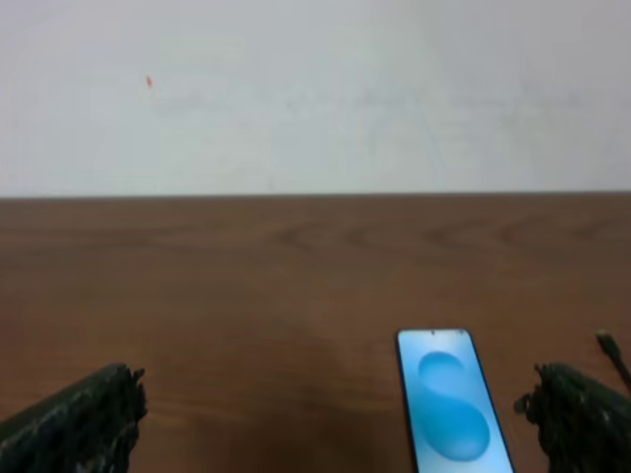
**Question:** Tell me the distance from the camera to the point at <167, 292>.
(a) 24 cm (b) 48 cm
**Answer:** b

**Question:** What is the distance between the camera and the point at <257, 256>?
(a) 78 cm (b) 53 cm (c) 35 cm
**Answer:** b

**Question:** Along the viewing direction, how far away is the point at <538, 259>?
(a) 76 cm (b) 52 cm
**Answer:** b

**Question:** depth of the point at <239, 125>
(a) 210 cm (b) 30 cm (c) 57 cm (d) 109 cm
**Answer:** c

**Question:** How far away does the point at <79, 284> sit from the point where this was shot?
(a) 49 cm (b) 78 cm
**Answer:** a

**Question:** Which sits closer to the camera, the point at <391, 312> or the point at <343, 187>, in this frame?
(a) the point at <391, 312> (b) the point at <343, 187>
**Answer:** a

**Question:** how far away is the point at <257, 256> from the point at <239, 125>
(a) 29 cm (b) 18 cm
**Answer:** b

